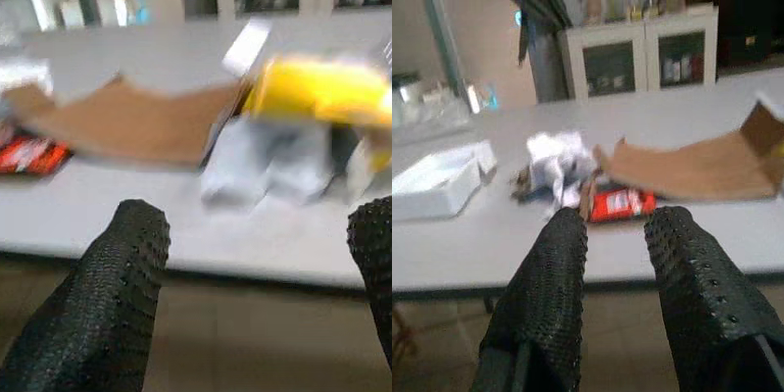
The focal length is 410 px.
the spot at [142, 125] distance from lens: 35.8 cm
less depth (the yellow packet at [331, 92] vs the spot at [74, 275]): the spot at [74, 275]
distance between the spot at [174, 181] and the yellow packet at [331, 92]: 11.6 cm
